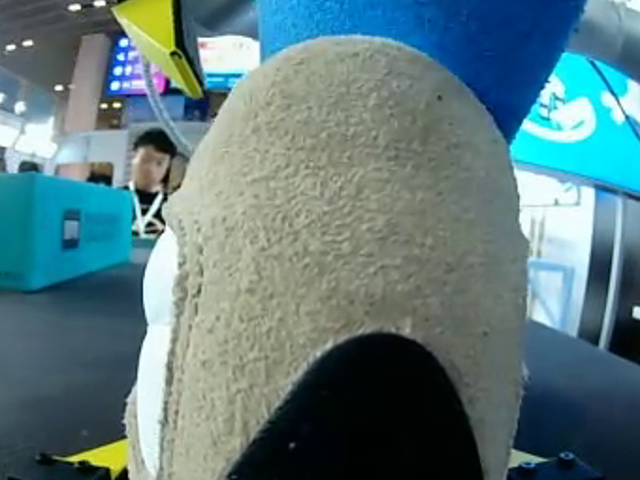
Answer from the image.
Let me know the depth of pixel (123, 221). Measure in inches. 26.5 inches, roughly.
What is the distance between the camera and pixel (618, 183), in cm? Around 142.5 centimetres.
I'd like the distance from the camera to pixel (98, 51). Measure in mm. 5615 millimetres.
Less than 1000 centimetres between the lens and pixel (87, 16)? yes
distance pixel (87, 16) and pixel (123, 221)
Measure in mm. roughly 7292 millimetres
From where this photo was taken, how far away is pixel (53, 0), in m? About 5.031 metres from the camera.
